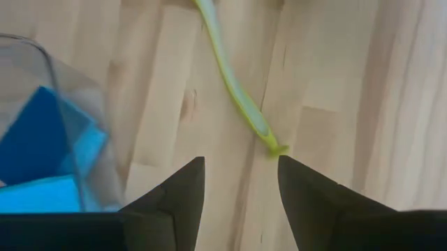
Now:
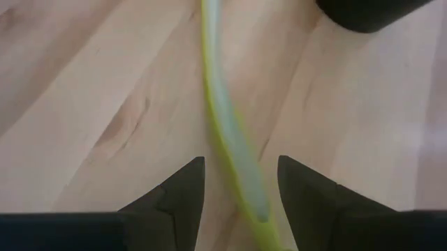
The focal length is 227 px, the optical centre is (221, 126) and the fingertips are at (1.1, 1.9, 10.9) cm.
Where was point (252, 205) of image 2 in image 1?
[259, 130]
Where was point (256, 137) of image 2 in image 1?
[256, 96]
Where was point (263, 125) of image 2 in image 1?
[259, 87]
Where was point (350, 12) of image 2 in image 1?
out of view
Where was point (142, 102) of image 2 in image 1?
[193, 91]
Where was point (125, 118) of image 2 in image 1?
[188, 102]
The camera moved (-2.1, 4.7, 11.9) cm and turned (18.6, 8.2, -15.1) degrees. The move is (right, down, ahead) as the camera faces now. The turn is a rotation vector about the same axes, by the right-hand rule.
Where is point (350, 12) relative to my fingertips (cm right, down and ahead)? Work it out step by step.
Same point in image 1: out of view, so can't triangulate
Depth ≈ 17.6 cm
Right of the camera ≈ 10.1 cm
Down from the camera ≈ -9.0 cm
Offset = (right, down, depth) - fingertips = (10.1, -9.0, 17.6) - (1.1, 1.9, 10.9) = (9.0, -10.9, 6.7) cm
Is that point where the fingertips would close? no
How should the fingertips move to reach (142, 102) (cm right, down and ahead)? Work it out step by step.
Same point in image 1: (193, 91)
Lens distortion: small
With the camera's turn undone = (193, 91) rotated by (-18.6, -8.2, 15.1) degrees = (160, 154)
Disparity in y = 154 - 102 = 52 px
Pixels from centre = 154 - 126 = 28 px
Depth = (focal length * move down - pixels from centre * move ahead) / disparity = (227 * 4.7 - 28 * 11.9) / 52 = (1066.9 - 333.2) / 52 = 733.7 / 52 = 14.1 cm
Right of the camera = (x - centre x) * depth / focal length = (142 - 221) * 14.1 / 227 = -4.9 cm
Down from the camera = (y - centre y) * depth / focal length = (102 - 126) * 14.1 / 227 = -1.5 cm
Offset = (right, down, depth) - fingertips = (-4.9, -1.5, 14.1) - (1.1, 1.9, 10.9) = (-6.0, -3.4, 3.2) cm
Is that point where the fingertips would close? no
